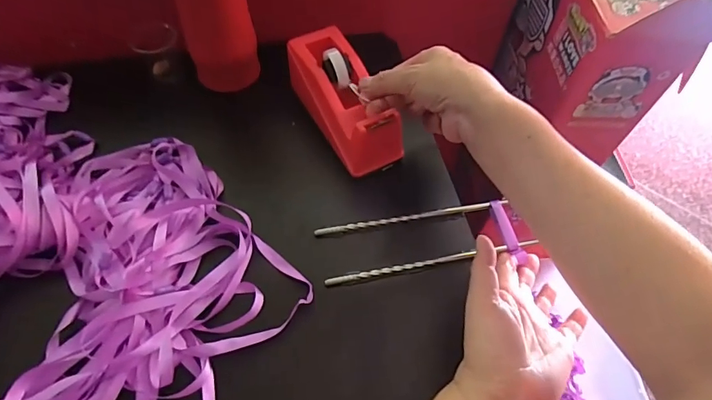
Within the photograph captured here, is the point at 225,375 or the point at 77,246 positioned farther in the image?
the point at 77,246

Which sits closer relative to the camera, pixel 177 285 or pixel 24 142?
pixel 177 285

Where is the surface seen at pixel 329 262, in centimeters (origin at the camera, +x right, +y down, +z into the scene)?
(-3.0, 7.2, 51.2)

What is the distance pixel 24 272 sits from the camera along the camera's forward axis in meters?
0.380

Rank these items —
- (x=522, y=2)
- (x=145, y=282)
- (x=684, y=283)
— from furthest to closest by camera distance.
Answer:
(x=522, y=2), (x=145, y=282), (x=684, y=283)

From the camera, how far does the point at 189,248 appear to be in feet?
1.265

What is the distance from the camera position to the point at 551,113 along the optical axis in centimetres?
51.8

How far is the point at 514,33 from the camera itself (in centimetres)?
61.4

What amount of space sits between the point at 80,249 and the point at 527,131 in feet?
1.246

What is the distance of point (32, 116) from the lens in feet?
1.576

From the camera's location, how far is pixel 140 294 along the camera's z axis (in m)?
0.353

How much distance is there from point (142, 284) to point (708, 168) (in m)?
1.845

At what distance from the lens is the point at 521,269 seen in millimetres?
407

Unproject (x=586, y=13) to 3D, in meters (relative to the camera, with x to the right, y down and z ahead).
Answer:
(0.235, -0.190, 0.451)

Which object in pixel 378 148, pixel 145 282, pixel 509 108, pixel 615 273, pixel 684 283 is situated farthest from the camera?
pixel 378 148

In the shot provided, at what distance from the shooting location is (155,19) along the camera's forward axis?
48.5 centimetres

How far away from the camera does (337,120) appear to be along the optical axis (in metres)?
0.427

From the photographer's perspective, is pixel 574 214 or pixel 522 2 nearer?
pixel 574 214

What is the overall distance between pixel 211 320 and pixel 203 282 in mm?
33

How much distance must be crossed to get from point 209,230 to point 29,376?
0.553ft

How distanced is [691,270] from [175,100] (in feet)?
1.865

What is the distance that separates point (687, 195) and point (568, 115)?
129.6 centimetres

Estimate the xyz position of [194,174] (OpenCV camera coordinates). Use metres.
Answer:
(-0.157, -0.025, 0.430)
